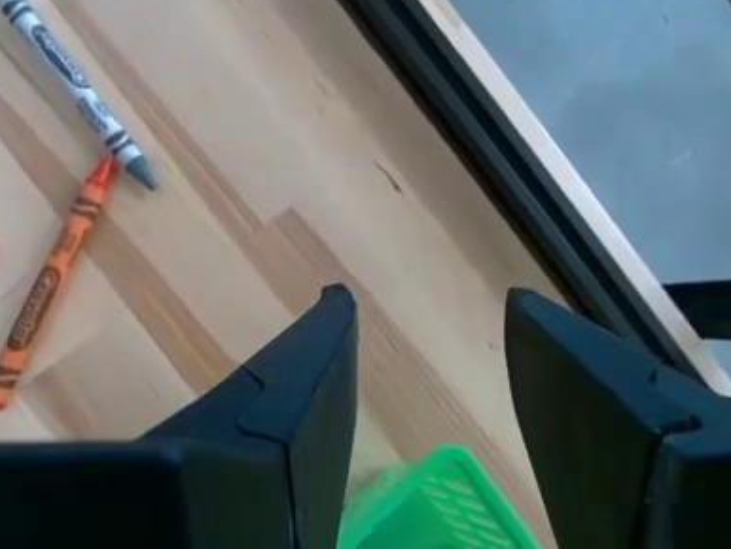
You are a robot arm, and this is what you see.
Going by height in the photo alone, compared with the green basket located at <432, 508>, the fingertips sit higher.
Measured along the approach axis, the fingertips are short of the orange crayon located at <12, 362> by 3 inches.
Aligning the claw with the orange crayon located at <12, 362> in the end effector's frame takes 5 inches to the left and 3 inches down.
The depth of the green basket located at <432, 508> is 9 inches.
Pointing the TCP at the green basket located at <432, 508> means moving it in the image down.
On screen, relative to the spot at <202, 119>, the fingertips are lower.
